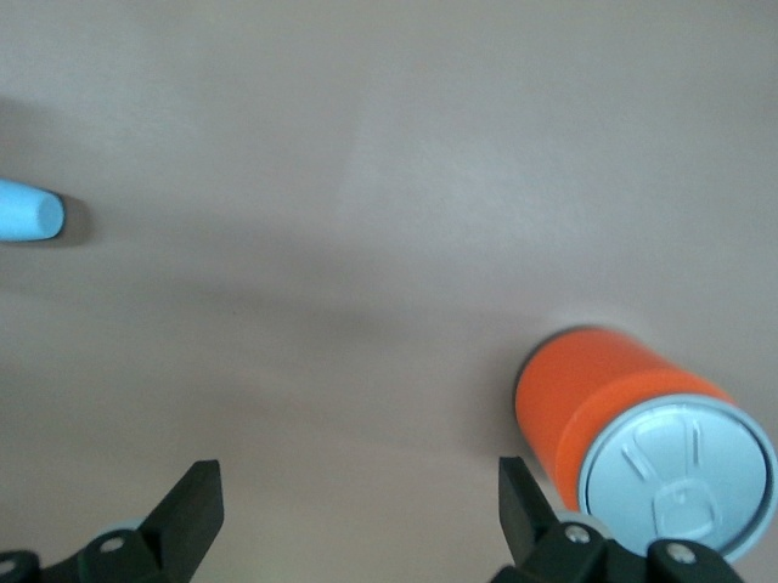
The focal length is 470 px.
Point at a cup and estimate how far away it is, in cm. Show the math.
Location: (28, 210)
Opposite edges: (32, 186), (32, 241)
Apparent span = 241 - 186 = 55 px
Real span: about 6.3 cm
Distance = focal length * real span / apparent span = 470 * 6.3 / 55 = 53.8 cm
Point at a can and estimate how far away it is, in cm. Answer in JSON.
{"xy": [633, 430], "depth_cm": 38.4}
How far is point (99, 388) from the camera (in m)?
0.613
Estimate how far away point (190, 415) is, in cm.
61.5
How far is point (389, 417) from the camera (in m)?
0.605
